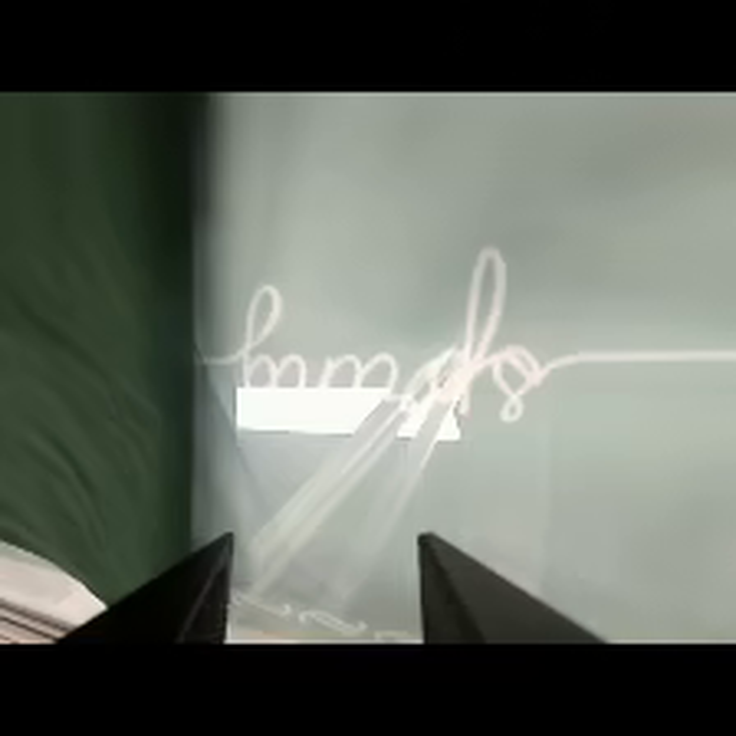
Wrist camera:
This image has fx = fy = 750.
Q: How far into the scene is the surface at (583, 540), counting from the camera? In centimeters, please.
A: approx. 20.3 centimeters
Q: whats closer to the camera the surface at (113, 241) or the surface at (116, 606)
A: the surface at (116, 606)
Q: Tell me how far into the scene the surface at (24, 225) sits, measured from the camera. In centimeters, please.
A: approx. 25.3 centimeters
